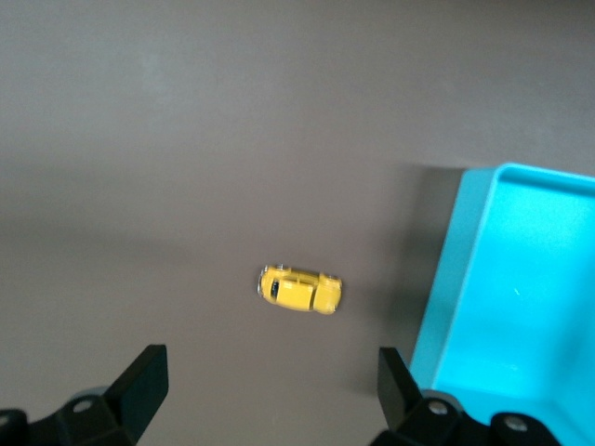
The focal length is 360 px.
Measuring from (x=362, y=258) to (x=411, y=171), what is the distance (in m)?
0.13

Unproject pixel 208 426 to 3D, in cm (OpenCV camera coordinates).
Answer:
(-13.8, 30.6, 54.0)

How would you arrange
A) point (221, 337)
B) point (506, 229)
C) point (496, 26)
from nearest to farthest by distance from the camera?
point (496, 26), point (506, 229), point (221, 337)

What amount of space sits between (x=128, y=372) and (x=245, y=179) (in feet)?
1.16

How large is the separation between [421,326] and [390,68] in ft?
1.11

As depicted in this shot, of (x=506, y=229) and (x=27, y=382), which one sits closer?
(x=506, y=229)

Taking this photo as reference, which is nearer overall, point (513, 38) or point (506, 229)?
point (513, 38)

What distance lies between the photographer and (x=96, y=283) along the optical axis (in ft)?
1.63

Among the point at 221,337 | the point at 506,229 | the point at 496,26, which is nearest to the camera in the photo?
the point at 496,26

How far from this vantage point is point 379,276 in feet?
1.58

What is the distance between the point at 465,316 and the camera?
0.49 metres

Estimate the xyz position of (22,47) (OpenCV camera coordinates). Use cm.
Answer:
(-33.9, -21.6, 43.7)

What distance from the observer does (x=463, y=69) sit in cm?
42.4

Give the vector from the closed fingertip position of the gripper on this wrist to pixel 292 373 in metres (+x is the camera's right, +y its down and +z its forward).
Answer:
(0.000, 0.156, 0.353)

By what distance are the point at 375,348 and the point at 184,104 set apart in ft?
1.35

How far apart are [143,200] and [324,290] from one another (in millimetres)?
264

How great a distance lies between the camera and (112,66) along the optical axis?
0.44m

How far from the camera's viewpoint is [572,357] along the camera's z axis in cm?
49.5

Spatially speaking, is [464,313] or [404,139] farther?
[464,313]

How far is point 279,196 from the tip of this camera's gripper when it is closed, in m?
0.32

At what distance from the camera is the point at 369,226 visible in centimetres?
46.8

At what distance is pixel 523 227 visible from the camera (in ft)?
1.51

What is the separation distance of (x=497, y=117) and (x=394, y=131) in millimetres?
126

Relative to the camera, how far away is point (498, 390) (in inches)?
20.05

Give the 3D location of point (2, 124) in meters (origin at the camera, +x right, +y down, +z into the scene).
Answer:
(-0.381, -0.128, 0.456)

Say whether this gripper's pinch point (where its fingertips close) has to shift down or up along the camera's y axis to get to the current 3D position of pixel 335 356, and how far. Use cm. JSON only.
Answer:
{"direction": "down", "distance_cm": 12.7}

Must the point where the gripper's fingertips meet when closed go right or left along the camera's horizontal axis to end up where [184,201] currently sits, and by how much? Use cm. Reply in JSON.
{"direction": "left", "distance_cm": 14.0}
